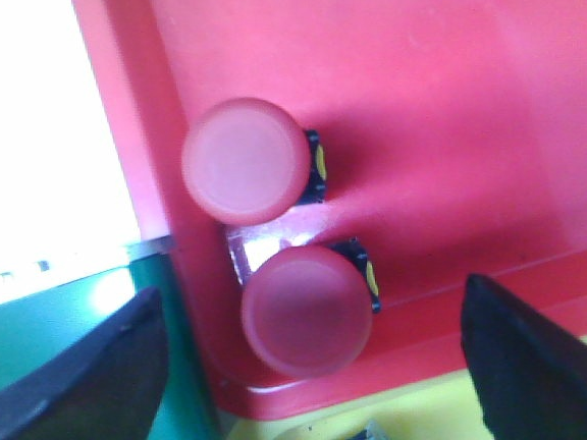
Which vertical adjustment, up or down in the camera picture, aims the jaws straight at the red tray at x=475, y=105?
up
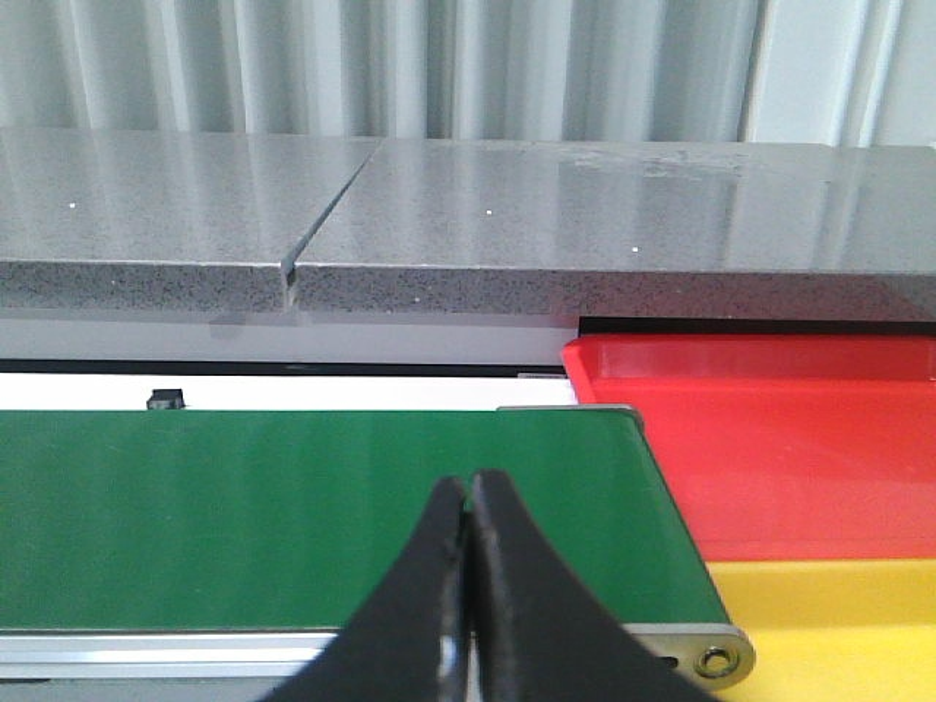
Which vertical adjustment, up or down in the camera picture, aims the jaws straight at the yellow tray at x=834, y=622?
down
